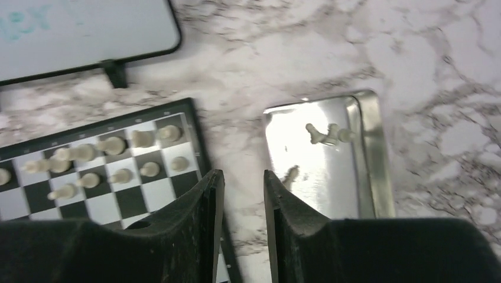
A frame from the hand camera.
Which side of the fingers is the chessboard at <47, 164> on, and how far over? Left by 21.5 centimeters
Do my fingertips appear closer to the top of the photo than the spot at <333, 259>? Yes
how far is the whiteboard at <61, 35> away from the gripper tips 22.7 centimeters
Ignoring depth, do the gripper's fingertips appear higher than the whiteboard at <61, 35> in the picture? No
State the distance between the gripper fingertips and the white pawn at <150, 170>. 16.2 centimeters
